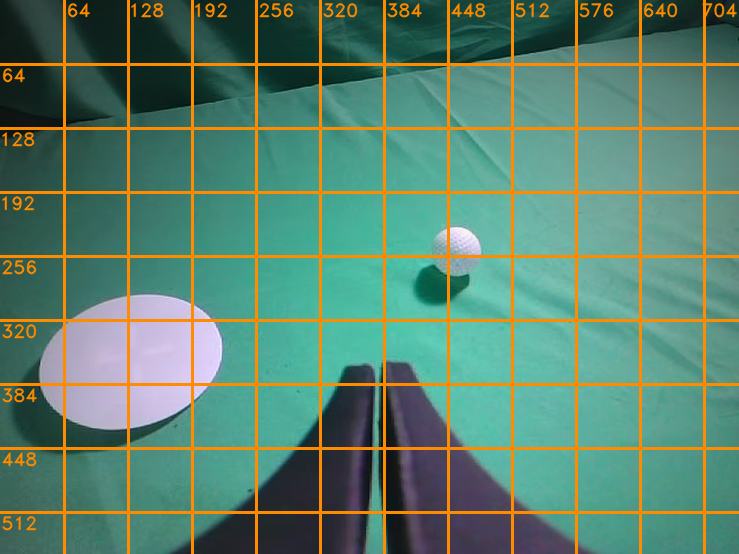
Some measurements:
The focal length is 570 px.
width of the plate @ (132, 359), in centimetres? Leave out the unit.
12.0
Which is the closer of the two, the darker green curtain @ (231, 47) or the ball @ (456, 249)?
ball
